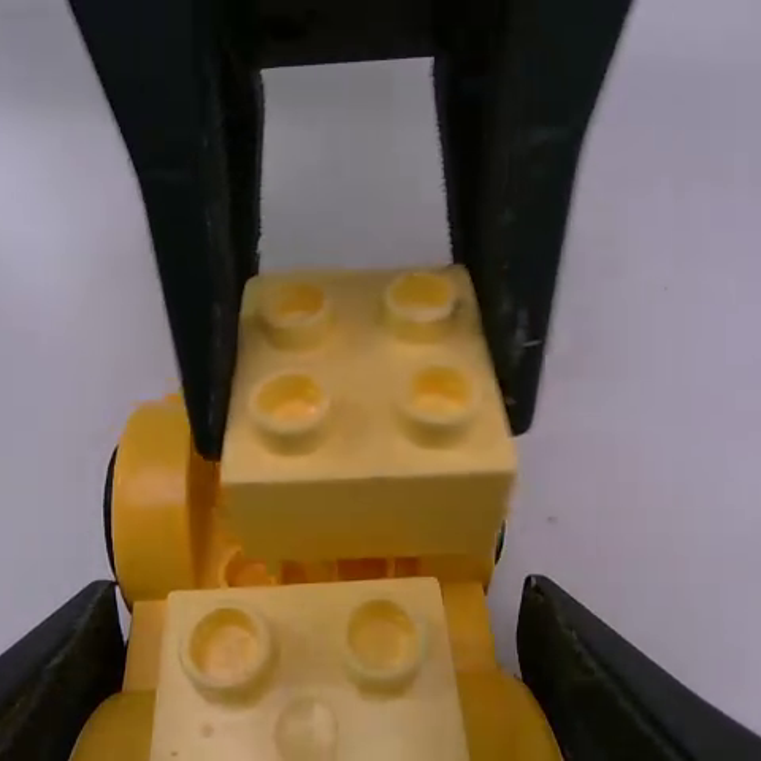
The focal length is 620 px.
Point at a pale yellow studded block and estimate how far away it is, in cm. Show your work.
Position in the image: (308, 682)
Endpoints: (159, 669), (454, 669)
Apparent size = 454 - 159 = 295 px
True size ≈ 3.2 cm
Distance from the camera = focal length * true size / apparent size = 620 * 3.2 / 295 = 6.7 cm
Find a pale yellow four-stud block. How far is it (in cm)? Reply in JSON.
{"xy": [371, 397], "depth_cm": 7.5}
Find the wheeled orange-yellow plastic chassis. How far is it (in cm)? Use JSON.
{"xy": [470, 630], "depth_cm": 8.3}
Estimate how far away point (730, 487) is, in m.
0.121
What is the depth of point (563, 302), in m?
0.153
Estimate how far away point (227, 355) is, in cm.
7.6
